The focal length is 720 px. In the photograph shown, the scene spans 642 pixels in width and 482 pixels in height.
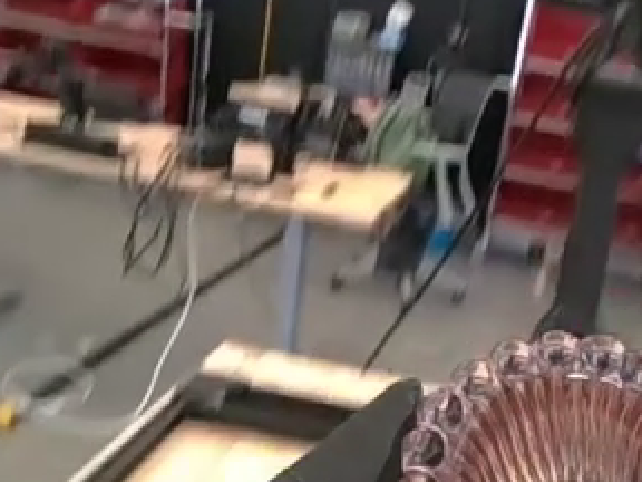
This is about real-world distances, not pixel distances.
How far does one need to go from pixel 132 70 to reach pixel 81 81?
2.500 meters

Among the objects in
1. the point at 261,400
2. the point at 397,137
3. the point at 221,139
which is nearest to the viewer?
the point at 261,400

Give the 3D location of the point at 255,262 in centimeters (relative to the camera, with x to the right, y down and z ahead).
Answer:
(-31.4, 11.3, 384.1)

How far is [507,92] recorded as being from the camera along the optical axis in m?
4.059

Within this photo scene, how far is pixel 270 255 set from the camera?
3934 mm

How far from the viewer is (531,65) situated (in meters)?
4.059

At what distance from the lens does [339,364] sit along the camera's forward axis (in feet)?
9.097

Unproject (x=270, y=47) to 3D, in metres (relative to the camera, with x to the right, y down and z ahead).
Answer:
(-0.283, -1.203, 4.787)

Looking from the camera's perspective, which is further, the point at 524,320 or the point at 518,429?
the point at 524,320

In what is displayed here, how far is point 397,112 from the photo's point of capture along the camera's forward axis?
3.438 meters

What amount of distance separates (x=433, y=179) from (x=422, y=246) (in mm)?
431

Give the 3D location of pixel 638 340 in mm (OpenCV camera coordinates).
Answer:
(1547, 481, 3290)

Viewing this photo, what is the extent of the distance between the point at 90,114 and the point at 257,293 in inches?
49.76

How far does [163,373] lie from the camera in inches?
106.07

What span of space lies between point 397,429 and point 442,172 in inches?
135.09

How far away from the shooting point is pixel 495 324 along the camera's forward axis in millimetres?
3365

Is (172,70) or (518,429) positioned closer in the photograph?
(518,429)

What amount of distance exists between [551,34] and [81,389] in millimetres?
3040

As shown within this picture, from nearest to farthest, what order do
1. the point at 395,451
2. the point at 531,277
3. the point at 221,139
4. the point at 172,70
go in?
1. the point at 395,451
2. the point at 221,139
3. the point at 531,277
4. the point at 172,70

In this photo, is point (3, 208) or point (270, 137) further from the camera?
point (3, 208)

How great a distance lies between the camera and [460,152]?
11.354 feet

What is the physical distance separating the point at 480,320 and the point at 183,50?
263.3cm

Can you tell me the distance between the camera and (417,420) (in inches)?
3.50
